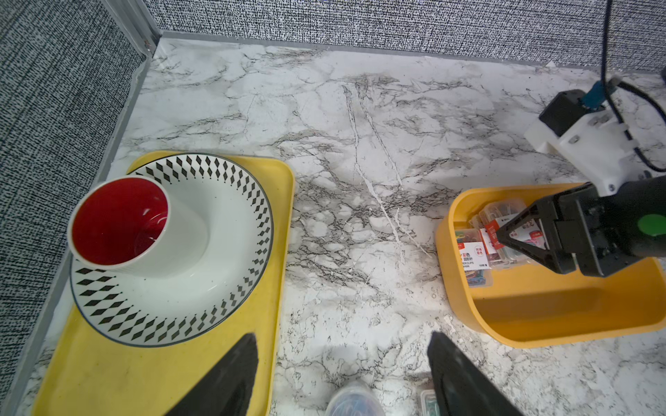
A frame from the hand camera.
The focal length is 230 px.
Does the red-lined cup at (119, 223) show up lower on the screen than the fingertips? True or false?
False.
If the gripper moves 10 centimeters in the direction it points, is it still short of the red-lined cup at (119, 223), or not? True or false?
True
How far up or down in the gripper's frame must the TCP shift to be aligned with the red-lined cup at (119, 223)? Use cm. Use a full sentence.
The TCP, moving up or down in the gripper's frame to center on the red-lined cup at (119, 223), needs to go 2.7 centimeters down.
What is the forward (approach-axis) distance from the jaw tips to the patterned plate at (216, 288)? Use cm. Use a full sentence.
Depth-wise, along the approach, the patterned plate at (216, 288) lies in front of the fingers by 13.7 centimeters.
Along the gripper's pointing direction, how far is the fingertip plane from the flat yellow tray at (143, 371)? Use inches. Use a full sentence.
Along where the gripper points, the separation between its tips and the flat yellow tray at (143, 371) is 3.2 inches.
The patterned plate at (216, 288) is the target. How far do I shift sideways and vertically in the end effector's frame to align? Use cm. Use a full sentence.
The sideways and vertical offset from the gripper's axis to the patterned plate at (216, 288) is 14.1 centimeters to the left and 10.4 centimeters down.
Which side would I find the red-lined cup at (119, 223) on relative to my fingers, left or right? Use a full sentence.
In the photo, the red-lined cup at (119, 223) is found to the left of the gripper.
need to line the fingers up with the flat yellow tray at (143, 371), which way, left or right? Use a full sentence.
Compared with the jaws, the flat yellow tray at (143, 371) is off to the left.
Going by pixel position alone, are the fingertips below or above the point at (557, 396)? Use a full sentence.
In the camera image, the fingertips are above the point at (557, 396).
